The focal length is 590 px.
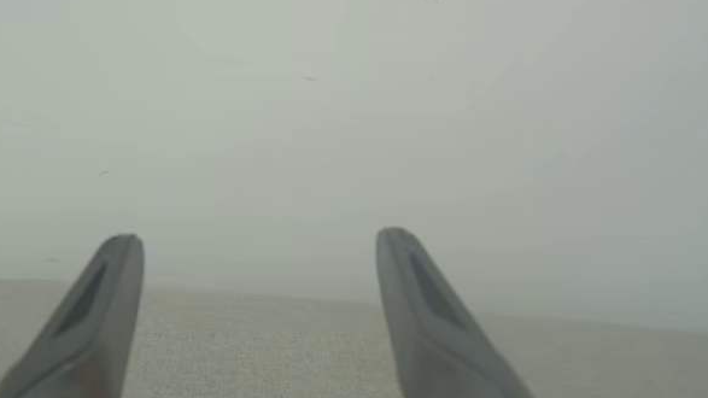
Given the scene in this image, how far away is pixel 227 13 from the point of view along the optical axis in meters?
0.561

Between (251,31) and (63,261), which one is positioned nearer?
(251,31)

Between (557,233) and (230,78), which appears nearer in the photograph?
(230,78)

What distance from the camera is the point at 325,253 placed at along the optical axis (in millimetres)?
661

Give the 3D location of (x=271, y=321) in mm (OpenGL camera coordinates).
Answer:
(-66, -97, -464)

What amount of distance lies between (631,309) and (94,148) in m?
0.636

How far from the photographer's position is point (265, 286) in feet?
2.197

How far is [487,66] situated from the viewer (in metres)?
0.603

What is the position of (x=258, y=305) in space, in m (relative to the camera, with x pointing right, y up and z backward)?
(-0.080, -0.089, -0.487)

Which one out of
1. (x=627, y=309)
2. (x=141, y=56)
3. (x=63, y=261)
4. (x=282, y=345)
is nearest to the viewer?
(x=282, y=345)

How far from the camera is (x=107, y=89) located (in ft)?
1.891

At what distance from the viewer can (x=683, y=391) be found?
17.42 inches

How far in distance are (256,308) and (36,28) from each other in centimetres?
35.0

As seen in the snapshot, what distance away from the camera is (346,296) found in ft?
2.236

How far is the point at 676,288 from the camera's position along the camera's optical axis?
0.722 meters

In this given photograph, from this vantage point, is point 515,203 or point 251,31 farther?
point 515,203

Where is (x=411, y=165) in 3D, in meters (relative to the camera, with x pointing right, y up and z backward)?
(0.059, 0.035, -0.633)

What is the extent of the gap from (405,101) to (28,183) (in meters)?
0.411

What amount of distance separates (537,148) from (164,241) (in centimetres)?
41.3

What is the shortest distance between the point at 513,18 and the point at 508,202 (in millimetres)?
190

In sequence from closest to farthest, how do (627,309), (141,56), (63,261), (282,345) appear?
(282,345) < (141,56) < (63,261) < (627,309)

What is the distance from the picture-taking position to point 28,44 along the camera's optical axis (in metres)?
0.552

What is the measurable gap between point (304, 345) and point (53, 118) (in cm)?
36.6
